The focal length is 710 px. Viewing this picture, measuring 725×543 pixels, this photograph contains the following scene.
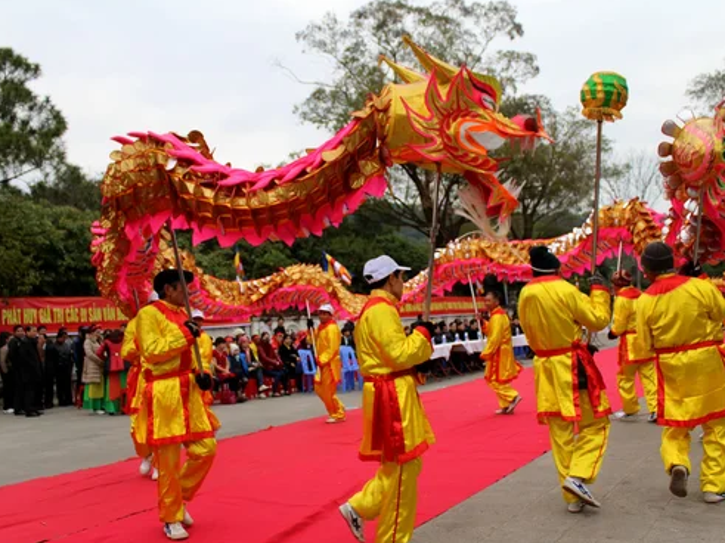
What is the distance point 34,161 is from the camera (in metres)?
22.0

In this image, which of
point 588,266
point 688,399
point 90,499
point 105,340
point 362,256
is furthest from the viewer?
point 362,256

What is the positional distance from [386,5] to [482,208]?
69.9 ft

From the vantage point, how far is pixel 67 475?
5932 mm

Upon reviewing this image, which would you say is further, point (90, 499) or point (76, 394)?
point (76, 394)

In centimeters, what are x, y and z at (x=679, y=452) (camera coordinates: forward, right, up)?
(421, 188, -107)

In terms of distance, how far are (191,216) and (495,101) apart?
2.36 metres

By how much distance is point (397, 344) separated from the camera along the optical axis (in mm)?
3540

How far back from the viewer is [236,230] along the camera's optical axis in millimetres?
5036

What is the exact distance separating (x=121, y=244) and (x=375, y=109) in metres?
3.08

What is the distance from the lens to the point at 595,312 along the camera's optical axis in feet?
14.4

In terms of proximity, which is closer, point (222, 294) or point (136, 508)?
point (136, 508)

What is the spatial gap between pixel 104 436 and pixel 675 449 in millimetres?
6360

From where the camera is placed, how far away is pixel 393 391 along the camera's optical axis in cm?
360

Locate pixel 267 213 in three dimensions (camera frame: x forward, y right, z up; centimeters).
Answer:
(487, -65, 40)

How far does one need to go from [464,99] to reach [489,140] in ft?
0.99

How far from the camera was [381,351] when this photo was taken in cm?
357

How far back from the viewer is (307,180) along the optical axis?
4.67m

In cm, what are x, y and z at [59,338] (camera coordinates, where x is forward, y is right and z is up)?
(1133, -484, -107)

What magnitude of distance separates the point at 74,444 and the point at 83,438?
40cm

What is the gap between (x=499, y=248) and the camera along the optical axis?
622 inches

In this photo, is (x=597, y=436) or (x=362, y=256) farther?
(x=362, y=256)

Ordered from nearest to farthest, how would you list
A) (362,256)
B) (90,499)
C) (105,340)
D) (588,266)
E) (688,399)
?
1. (688,399)
2. (90,499)
3. (105,340)
4. (588,266)
5. (362,256)
